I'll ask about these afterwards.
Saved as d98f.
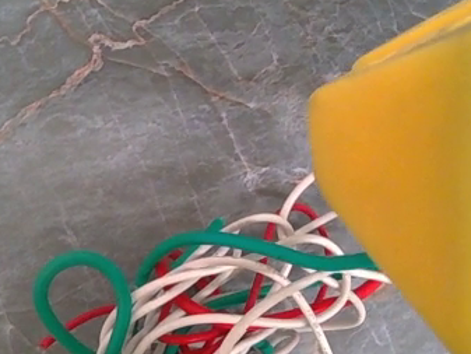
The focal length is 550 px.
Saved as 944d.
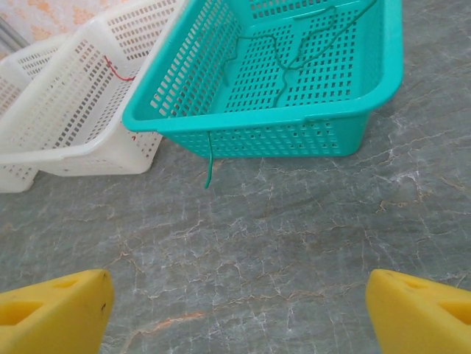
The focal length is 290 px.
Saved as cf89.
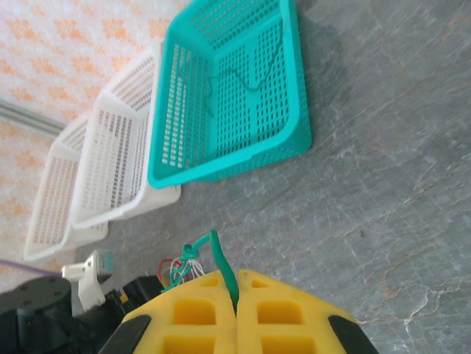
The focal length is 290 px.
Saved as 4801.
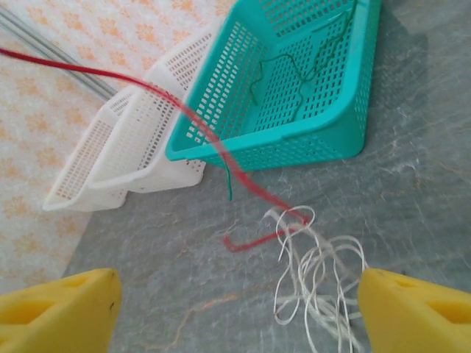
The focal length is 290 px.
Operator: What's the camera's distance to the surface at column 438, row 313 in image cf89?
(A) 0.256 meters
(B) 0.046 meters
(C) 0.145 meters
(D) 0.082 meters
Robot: A
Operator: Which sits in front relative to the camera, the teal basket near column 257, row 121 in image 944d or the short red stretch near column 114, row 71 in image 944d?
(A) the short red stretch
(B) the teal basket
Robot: B
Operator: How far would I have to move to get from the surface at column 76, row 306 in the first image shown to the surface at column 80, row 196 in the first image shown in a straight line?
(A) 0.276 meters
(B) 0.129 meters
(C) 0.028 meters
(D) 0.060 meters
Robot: C
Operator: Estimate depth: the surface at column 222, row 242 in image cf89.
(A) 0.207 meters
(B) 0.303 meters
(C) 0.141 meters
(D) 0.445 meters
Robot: D
